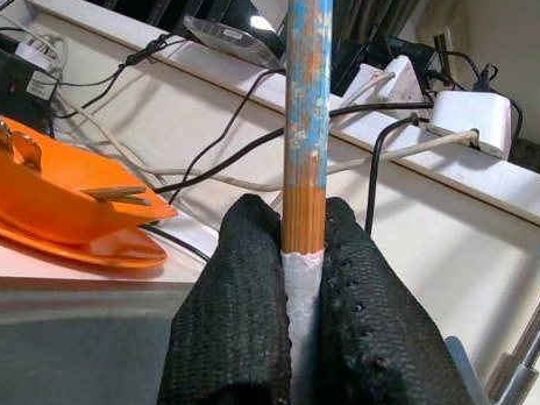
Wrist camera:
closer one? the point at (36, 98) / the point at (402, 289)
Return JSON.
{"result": "point at (402, 289)"}

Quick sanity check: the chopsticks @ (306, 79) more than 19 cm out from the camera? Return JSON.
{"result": false}

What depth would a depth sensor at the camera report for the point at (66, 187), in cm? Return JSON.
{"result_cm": 31.2}

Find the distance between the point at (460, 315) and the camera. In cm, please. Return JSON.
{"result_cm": 45.4}

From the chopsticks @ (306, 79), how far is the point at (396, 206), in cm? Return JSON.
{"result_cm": 44.1}

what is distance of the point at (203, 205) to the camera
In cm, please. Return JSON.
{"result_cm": 61.7}

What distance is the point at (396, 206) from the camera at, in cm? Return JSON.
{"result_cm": 50.0}

